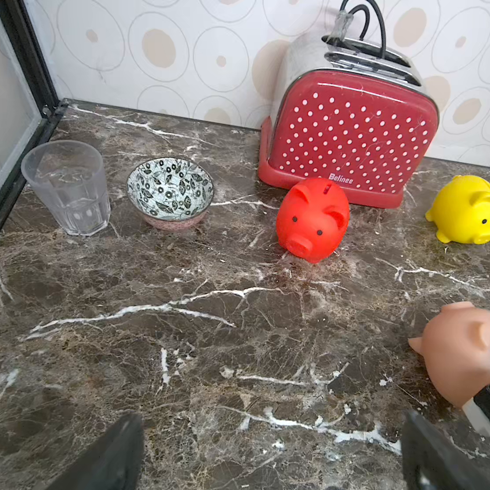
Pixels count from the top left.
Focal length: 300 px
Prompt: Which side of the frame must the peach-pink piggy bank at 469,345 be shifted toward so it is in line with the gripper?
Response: left

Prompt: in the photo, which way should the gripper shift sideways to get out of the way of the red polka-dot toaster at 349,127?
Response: left

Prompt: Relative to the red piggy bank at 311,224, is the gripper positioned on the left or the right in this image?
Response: left

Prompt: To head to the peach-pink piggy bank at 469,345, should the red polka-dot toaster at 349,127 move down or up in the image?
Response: down

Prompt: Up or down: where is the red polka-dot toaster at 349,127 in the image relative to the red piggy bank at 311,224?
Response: up

